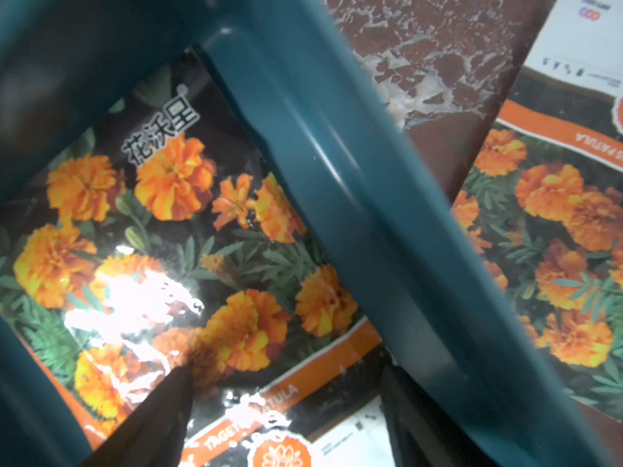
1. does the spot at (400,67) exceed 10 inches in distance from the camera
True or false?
False.
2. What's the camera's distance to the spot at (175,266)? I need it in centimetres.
10.1 centimetres.
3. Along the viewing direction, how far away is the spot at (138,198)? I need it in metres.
0.096 metres.
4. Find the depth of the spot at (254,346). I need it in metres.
0.108 metres.
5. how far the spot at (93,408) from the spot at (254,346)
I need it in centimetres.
7.6 centimetres.
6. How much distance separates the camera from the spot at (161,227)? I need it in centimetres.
9.8 centimetres.
